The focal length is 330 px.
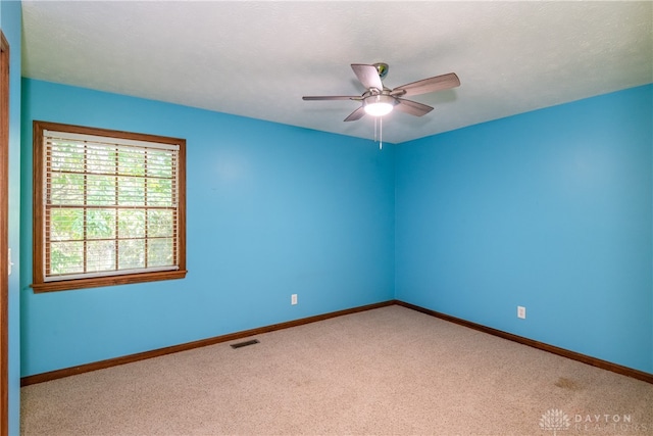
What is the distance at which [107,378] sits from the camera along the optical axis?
105 inches

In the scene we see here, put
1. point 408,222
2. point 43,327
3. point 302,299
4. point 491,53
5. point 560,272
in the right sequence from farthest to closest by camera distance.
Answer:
point 408,222, point 302,299, point 560,272, point 43,327, point 491,53

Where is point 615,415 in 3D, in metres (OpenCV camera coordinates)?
(1.91, 1.30, 2.21)

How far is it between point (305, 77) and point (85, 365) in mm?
2934

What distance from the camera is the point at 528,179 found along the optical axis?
3.41m

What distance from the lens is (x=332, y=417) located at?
2168mm

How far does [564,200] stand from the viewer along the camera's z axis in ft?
10.3

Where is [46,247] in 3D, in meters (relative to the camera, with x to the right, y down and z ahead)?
(-2.19, 0.23, 2.62)

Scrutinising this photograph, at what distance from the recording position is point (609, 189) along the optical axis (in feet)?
9.37

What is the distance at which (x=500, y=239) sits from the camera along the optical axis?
3660mm

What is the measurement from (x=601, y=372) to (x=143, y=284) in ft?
13.2

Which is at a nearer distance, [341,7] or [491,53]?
[341,7]

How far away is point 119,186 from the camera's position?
9.58 ft

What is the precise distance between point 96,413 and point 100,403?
0.11m

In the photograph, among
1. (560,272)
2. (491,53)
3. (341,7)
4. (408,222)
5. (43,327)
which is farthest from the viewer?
(408,222)

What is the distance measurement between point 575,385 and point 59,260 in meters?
4.17

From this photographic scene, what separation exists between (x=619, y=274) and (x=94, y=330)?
442 cm

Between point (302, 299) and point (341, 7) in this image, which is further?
point (302, 299)

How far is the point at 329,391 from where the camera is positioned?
2477mm

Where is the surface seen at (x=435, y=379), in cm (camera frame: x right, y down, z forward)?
(86, 128, 266)

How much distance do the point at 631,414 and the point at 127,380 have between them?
361 centimetres

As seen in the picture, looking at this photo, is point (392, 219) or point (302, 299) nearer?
point (302, 299)

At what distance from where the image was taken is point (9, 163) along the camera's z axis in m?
1.52
